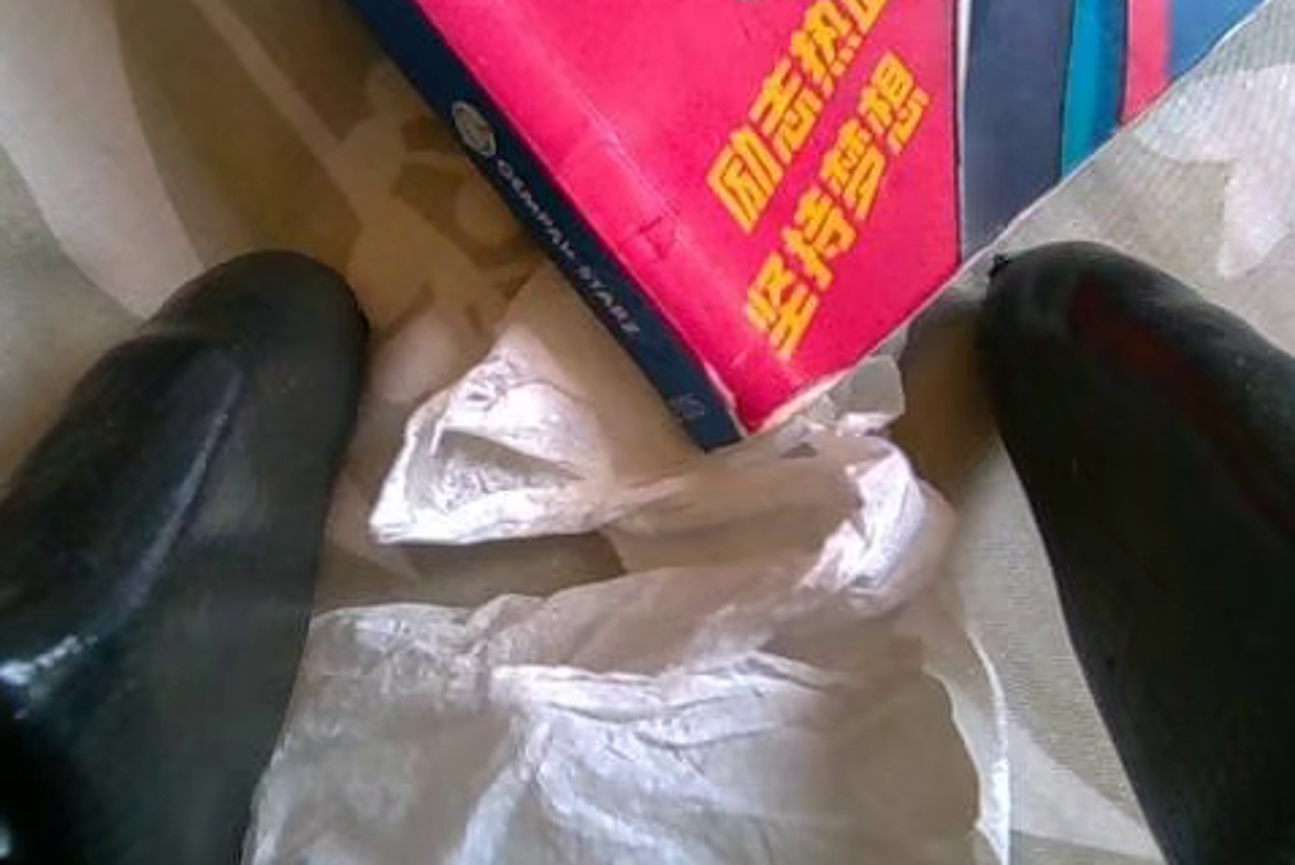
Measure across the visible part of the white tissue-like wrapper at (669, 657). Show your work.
Real span ≈ 5.8 cm
Edge pixels: (313, 634), (988, 678)
Span in the image = √((988 - 313)² + (678 - 634)²) = 676 px
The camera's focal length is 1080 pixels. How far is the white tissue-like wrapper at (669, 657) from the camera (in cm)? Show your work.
Depth = focal length × real span / span in the image = 1080 × 5.8 / 676 = 9.3 cm
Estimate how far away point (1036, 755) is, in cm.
9.9
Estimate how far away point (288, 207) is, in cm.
9.7
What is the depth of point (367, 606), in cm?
8.9
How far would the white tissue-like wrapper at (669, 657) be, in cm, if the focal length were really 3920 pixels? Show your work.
Depth = focal length × real span / span in the image = 3920 × 5.8 / 676 = 33.6 cm
